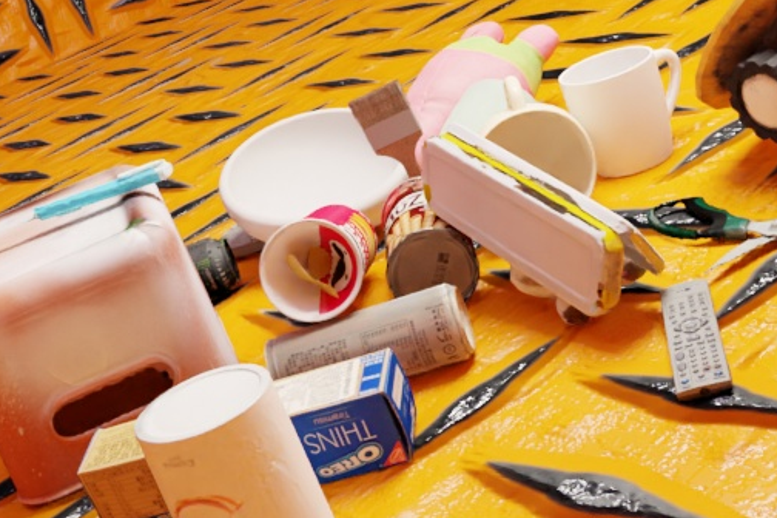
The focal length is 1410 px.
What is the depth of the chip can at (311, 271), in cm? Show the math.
Edge pixels: (318, 208), (317, 323)
Physical span parallel to the image plane ≈ 8.6 cm
Span in pixels = √((318 - 317)² + (323 - 208)²) = 115 px
Depth = focal length × physical span / span in pixels = 1410 × 8.6 / 115 = 105.4 cm
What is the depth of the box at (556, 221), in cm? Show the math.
Edge pixels: (426, 140), (659, 271)
Physical span parallel to the image plane ≈ 18.2 cm
Span in pixels = √((659 - 426)² + (271 - 140)²) = 267 px
Depth = focal length × physical span / span in pixels = 1410 × 18.2 / 267 = 96.1 cm
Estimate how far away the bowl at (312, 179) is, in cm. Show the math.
Edge pixels: (219, 197), (403, 166)
Physical span parallel to the image plane ≈ 16.8 cm
Span in pixels = √((403 - 219)² + (197 - 166)²) = 187 px
Depth = focal length × physical span / span in pixels = 1410 × 16.8 / 187 = 126.7 cm
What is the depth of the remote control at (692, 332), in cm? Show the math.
Edge pixels: (677, 283), (705, 396)
Physical span parallel to the image plane ≈ 7.1 cm
Span in pixels = √((705 - 677)² + (396 - 283)²) = 116 px
Depth = focal length × physical span / span in pixels = 1410 × 7.1 / 116 = 86.3 cm
